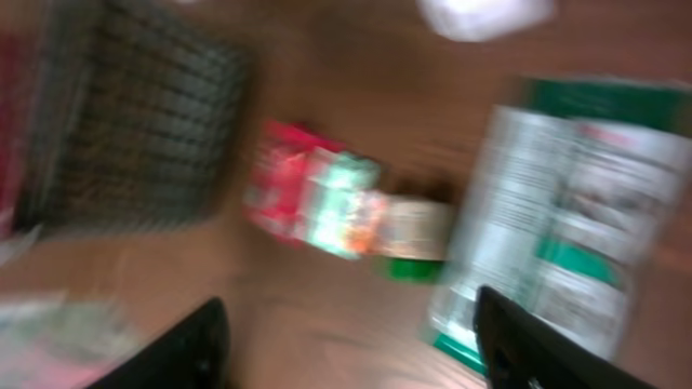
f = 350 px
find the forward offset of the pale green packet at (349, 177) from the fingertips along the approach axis About 35.2cm.
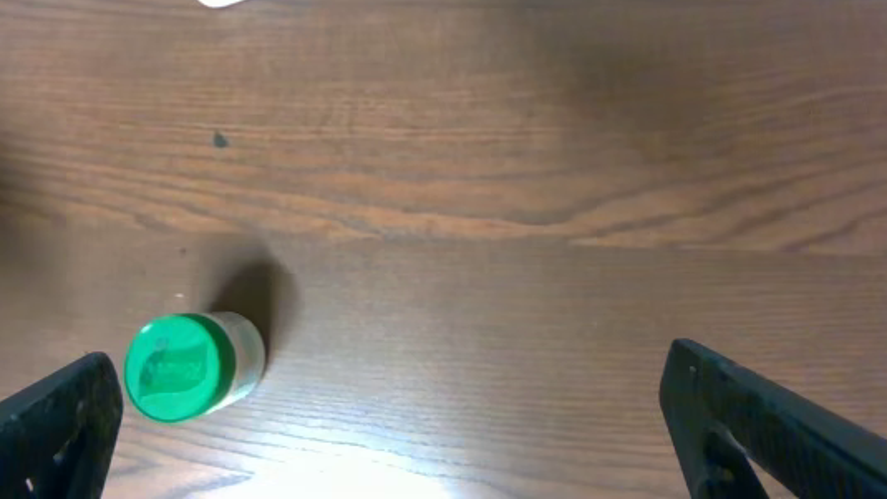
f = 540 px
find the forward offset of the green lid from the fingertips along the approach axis About 17.5cm.
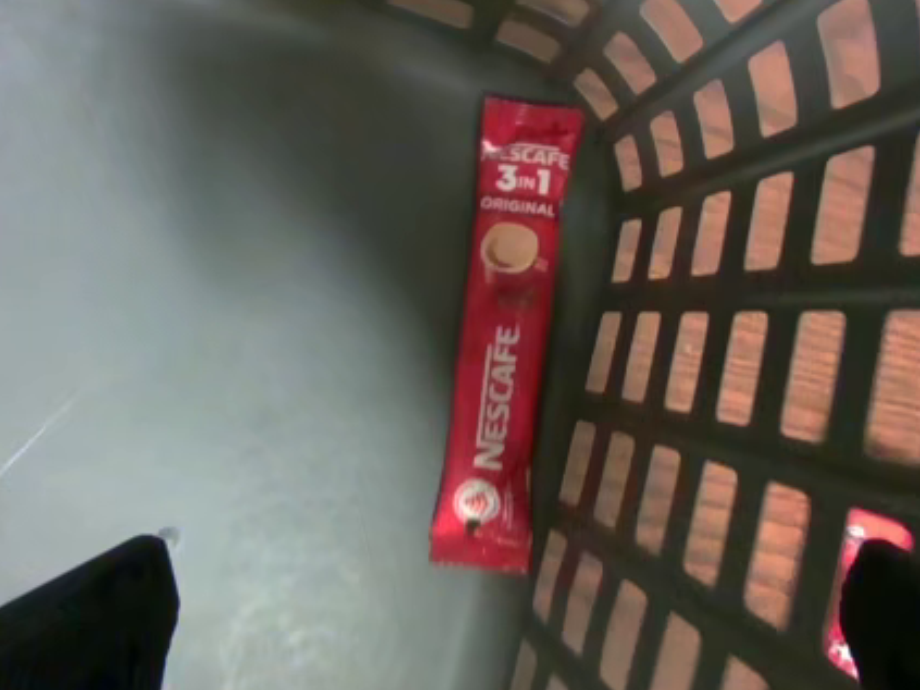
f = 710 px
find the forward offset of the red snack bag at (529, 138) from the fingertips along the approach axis About 16.9cm.
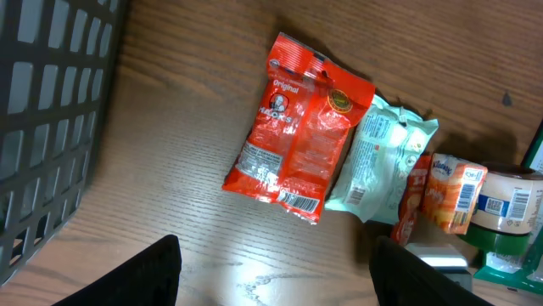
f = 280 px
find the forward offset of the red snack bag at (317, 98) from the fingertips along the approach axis About 18.5cm.
